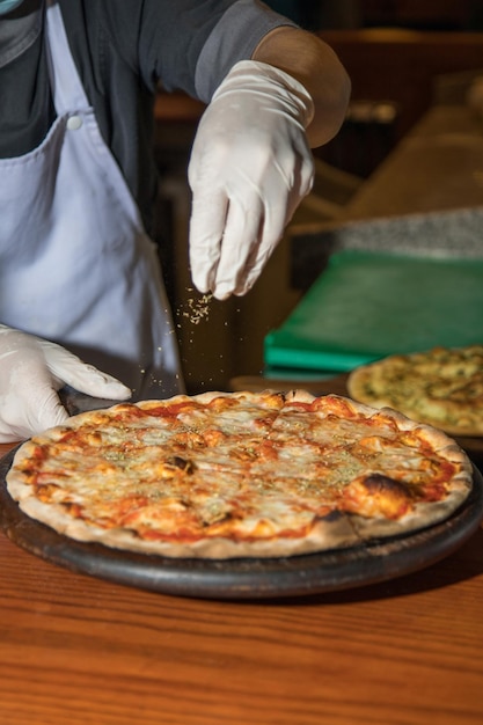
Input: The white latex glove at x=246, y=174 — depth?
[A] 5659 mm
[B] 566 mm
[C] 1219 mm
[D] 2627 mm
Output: C
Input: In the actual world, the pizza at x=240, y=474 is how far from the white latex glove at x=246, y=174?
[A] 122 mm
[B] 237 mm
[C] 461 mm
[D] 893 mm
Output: B
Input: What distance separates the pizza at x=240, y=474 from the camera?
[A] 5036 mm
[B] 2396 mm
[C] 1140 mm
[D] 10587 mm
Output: C
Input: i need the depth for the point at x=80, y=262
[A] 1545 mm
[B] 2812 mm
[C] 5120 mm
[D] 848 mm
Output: A
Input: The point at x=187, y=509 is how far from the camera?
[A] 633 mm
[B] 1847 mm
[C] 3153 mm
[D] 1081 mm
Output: D
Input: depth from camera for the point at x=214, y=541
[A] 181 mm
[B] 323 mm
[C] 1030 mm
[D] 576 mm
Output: C
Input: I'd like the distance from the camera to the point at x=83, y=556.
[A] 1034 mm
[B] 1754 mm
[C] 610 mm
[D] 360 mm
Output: A
